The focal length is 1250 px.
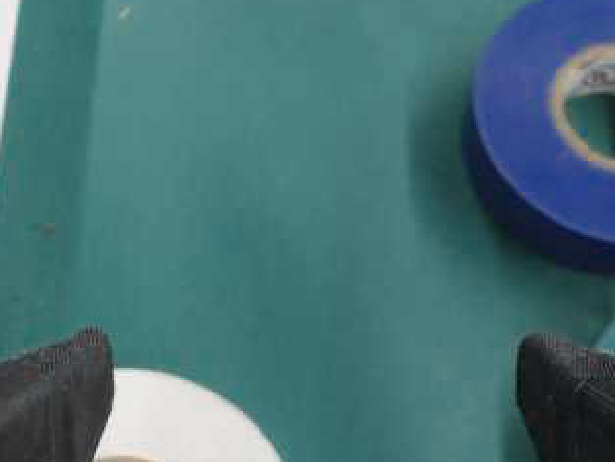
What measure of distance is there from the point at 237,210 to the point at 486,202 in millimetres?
61

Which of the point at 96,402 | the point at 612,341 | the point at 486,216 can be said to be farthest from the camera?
the point at 486,216

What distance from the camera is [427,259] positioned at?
0.997ft

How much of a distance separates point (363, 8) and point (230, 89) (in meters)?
0.044

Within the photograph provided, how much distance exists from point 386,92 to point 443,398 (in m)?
0.083

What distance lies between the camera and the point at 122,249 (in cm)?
29.9

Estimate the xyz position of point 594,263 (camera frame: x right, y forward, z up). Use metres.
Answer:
(0.069, 0.301, -0.008)

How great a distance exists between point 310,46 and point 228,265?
67 millimetres

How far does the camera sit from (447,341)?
0.295 meters

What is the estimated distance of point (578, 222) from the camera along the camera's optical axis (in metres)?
0.292

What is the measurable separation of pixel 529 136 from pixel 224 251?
0.078 metres

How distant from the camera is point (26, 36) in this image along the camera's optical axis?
0.323 metres

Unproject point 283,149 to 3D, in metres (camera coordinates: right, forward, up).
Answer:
(-0.006, 0.314, 0.020)

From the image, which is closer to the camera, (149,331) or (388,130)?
(149,331)

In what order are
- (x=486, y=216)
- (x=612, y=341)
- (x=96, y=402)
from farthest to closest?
(x=486, y=216)
(x=612, y=341)
(x=96, y=402)

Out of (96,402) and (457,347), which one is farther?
(457,347)

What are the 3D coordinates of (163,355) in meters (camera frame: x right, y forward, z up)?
(-0.033, 0.288, -0.029)

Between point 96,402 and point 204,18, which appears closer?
point 96,402

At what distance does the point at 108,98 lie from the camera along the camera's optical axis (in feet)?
1.040

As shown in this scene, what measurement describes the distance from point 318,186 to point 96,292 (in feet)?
0.199

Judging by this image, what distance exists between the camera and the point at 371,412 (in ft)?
0.936

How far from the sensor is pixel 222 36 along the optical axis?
0.328 meters

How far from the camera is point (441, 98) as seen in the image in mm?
325
